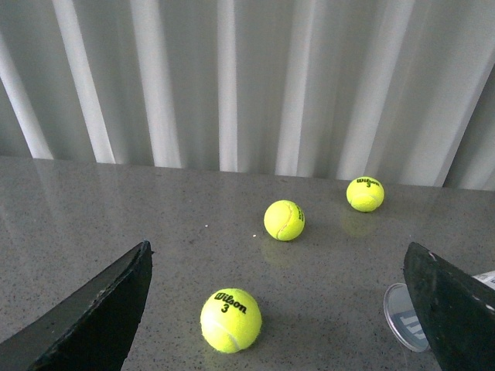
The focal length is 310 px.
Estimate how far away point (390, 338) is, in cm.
37.4
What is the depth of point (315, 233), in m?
0.542
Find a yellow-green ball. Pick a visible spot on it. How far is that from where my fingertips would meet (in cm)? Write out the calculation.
Where the fingertips would meet: pixel (274, 255), depth ≈ 10.2 cm
Yellow-green ball: pixel (365, 189), depth ≈ 58.4 cm
Ahead = object depth − fingertip depth = 58.4 − 10.2 = 48.2 cm
Right of the fingertips ≈ 21.5 cm
Down from the fingertips ≈ -2.2 cm
Straight-line distance = √(ahead² + right² + down²) = √(48.2² + 21.5² + (-2.2)²) = 52.8 cm
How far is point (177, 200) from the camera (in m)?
0.612
